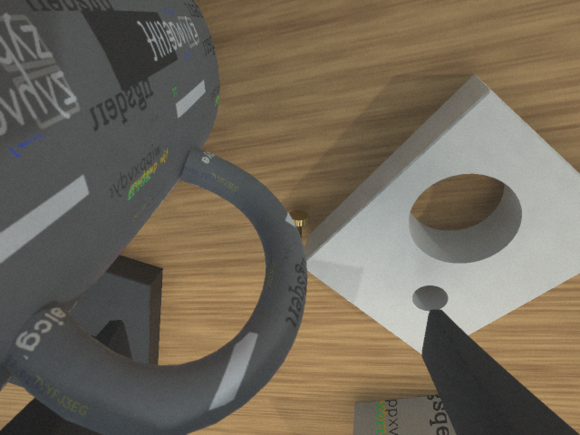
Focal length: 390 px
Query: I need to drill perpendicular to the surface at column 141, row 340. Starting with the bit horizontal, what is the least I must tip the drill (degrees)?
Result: 90 deg.
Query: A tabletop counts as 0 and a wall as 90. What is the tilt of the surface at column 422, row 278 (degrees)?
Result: 0 deg.
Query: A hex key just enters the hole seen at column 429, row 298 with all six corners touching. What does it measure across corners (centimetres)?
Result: 1.1 centimetres.
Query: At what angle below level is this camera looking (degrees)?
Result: 57 deg.
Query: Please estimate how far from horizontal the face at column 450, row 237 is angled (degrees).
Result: 90 deg.
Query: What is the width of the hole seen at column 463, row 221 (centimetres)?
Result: 3.0 centimetres.
